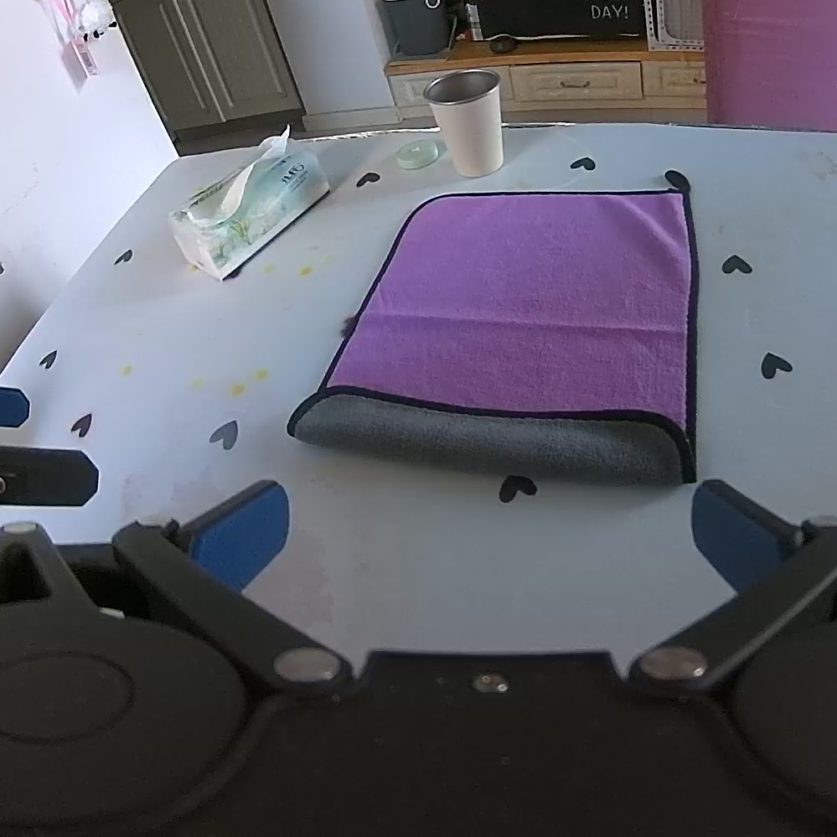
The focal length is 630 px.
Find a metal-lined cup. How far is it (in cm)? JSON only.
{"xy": [465, 99], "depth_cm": 66.0}
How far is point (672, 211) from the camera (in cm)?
58.1
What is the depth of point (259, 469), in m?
0.46
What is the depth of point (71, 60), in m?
1.03
